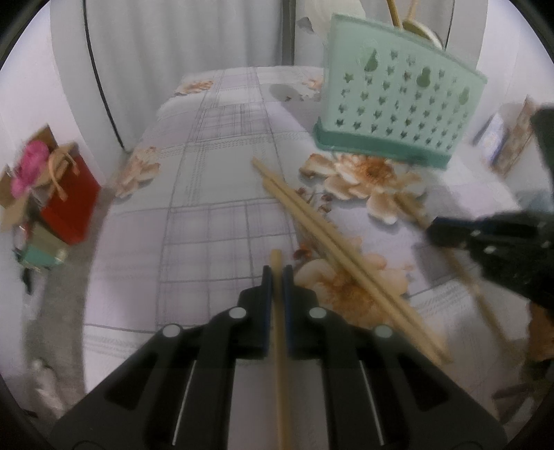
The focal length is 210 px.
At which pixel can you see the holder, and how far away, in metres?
(398,110), 0.166 metres

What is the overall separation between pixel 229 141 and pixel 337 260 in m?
0.167

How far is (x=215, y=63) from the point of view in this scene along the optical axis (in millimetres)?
788

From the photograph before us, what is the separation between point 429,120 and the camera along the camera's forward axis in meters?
0.165

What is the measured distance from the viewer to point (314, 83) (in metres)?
0.362

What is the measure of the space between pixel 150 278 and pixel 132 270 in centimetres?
1.8

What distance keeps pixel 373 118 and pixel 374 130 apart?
0.049 feet

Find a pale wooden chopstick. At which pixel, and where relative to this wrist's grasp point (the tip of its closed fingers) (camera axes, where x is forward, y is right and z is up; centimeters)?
(276,258), offset (0.7, -0.1, 1.0)

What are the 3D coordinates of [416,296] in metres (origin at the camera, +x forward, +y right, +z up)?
(0.121, 0.098, -0.054)

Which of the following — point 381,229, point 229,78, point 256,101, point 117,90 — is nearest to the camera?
point 381,229

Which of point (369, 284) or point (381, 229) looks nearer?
point (369, 284)

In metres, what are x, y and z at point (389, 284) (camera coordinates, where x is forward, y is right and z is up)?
(0.120, 0.072, -0.041)

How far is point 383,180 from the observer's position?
0.190 meters

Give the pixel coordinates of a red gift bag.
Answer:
(69, 204)

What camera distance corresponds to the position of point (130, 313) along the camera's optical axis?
0.349 feet

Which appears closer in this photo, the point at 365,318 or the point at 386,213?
the point at 365,318

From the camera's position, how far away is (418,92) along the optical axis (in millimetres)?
144

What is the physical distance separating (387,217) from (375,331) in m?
0.118

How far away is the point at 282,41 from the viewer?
77.6 centimetres

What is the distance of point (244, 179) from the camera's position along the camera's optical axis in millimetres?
182
